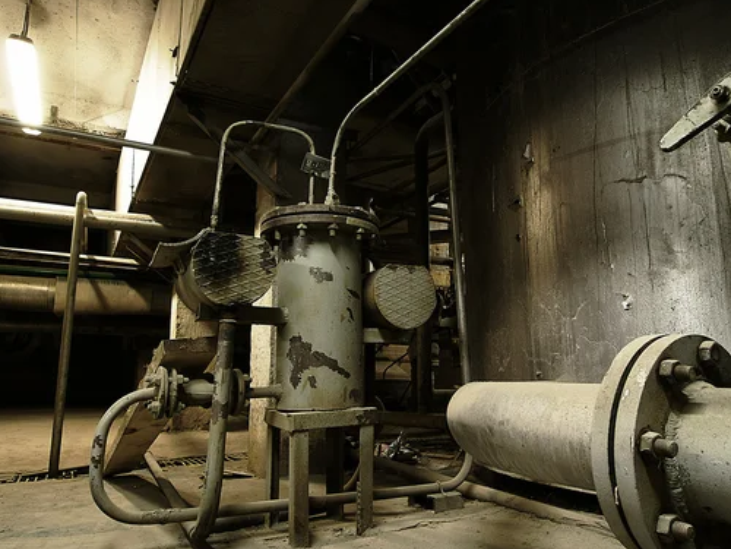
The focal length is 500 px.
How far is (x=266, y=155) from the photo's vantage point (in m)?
3.17

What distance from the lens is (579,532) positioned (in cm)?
182

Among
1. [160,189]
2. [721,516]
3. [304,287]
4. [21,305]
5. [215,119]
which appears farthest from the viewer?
[21,305]

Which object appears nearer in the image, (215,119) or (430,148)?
(215,119)

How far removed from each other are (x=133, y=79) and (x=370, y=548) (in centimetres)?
509

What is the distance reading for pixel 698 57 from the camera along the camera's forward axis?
66.4 inches

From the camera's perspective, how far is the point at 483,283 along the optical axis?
2468mm

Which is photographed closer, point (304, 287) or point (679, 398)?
point (679, 398)

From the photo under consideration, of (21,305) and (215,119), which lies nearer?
(215,119)

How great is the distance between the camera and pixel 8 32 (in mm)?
4663

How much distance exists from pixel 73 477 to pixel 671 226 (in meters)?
3.40

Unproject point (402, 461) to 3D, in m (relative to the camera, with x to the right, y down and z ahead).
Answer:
(0.24, 1.18, 3.15)

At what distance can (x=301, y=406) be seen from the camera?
193cm

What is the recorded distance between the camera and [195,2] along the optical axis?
7.48 ft

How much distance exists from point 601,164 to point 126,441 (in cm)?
264

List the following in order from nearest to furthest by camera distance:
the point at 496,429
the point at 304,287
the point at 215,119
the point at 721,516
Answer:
the point at 721,516, the point at 496,429, the point at 304,287, the point at 215,119

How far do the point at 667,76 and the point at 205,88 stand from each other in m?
2.13

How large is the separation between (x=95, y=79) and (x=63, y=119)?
75 centimetres

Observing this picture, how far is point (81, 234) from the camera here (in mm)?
3559

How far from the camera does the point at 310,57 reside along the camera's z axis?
236cm

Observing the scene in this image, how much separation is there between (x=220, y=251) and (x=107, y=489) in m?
1.78

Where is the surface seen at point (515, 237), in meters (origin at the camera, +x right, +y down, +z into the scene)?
(0.69, -0.17, 2.27)

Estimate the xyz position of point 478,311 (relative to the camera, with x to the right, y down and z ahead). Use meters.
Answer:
(0.57, 0.18, 2.49)
